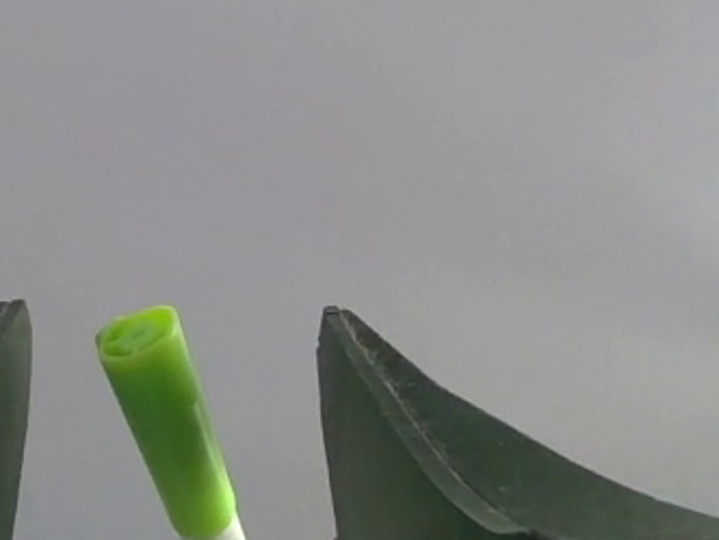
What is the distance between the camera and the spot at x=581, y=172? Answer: Somewhere near 86.5 centimeters.
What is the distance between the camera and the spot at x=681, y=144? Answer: Somewhere near 87.2 centimeters.
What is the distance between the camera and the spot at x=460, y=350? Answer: Somewhere near 86.1 centimeters.
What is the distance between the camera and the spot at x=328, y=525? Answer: Somewhere near 85.3 centimeters.
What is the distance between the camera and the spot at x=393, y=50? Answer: Somewhere near 84.8 centimeters.
